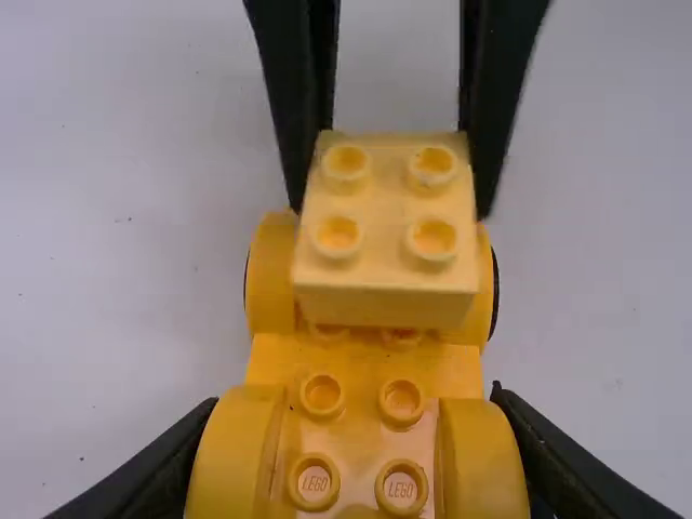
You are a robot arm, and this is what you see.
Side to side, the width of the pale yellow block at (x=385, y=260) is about 3 cm.
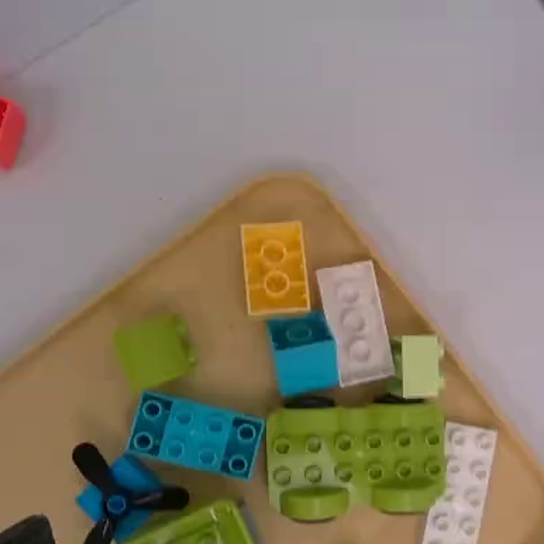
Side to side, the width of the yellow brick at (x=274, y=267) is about 3 cm.
